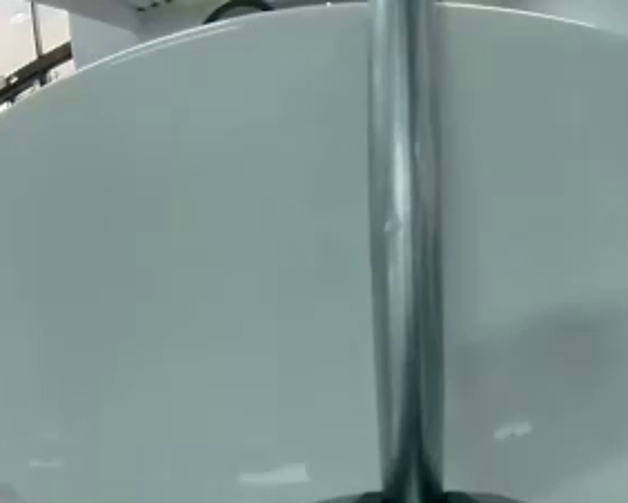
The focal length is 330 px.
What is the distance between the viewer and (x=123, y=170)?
0.123 metres

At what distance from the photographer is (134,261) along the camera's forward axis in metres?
0.132

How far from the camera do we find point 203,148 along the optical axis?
121mm

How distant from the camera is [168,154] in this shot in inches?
4.79

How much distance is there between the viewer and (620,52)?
3.83 inches

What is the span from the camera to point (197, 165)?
4.84 inches

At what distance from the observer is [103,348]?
141mm

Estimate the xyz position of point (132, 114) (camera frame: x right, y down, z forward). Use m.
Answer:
(-0.063, -0.048, 0.117)

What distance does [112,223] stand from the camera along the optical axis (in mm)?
128

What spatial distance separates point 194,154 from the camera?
0.122m
